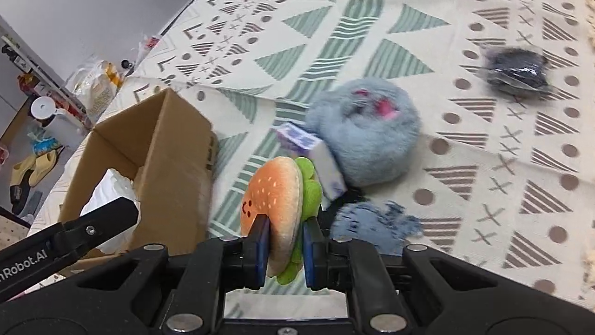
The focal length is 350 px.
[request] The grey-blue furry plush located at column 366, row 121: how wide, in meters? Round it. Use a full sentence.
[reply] The estimated width of the grey-blue furry plush located at column 366, row 121 is 0.08 meters.
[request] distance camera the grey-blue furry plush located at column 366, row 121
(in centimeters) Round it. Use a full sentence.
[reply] The range from the camera to the grey-blue furry plush located at column 366, row 121 is 28 centimeters.
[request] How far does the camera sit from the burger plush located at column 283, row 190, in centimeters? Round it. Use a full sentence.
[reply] The burger plush located at column 283, row 190 appears at a camera distance of 13 centimeters.
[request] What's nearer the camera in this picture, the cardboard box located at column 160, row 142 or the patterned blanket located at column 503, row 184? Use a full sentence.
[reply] Looking at the cardboard box located at column 160, row 142 and the patterned blanket located at column 503, row 184, what sits nearer the lens is the patterned blanket.
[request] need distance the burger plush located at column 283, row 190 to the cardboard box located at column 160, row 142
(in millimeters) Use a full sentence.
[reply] The distance from the burger plush located at column 283, row 190 to the cardboard box located at column 160, row 142 is 228 millimeters.
